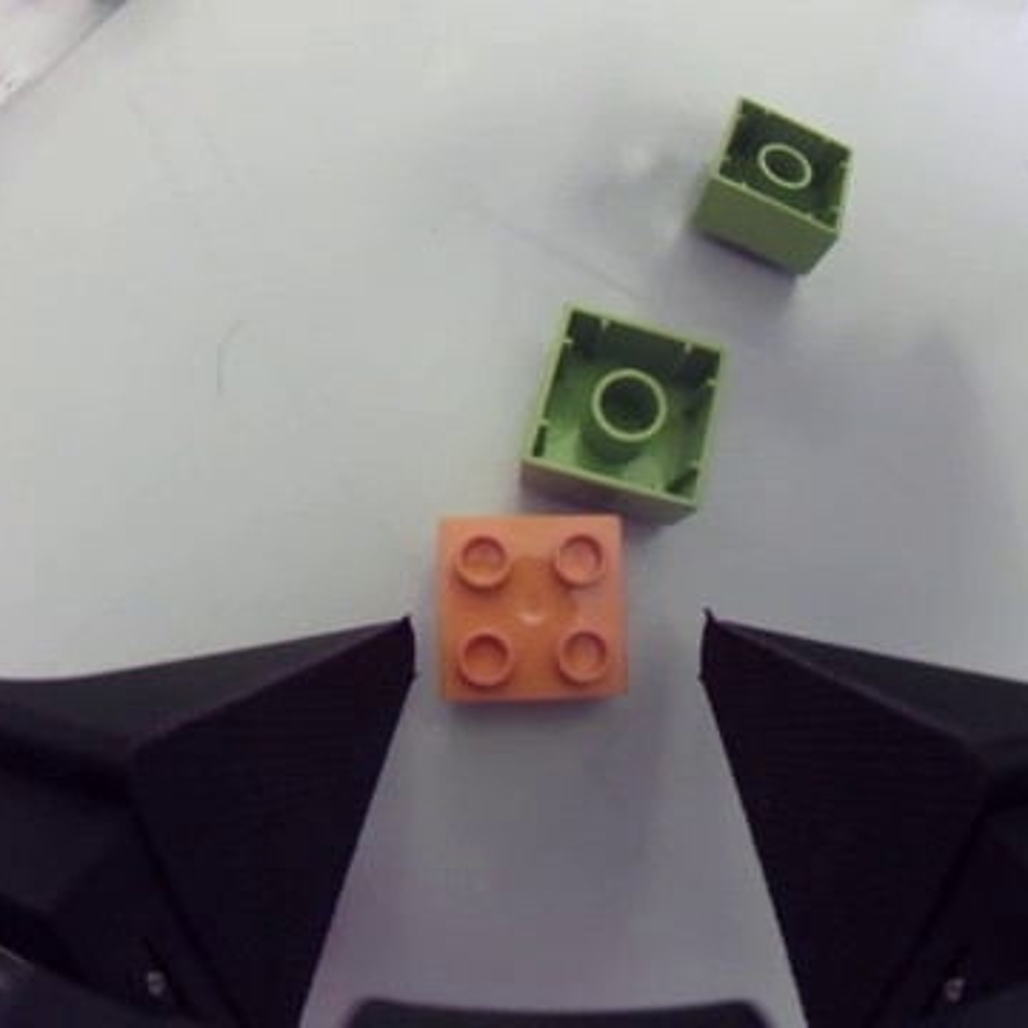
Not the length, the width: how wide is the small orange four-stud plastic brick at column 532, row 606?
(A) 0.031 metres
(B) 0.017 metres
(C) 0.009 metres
(A)
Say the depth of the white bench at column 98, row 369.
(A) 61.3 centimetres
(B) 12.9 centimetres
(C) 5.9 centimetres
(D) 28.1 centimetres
(B)
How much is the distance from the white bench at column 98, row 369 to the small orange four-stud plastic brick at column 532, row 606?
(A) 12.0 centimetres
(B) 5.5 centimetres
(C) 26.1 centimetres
(A)
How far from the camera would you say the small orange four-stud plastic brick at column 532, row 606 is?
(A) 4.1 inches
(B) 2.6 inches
(A)
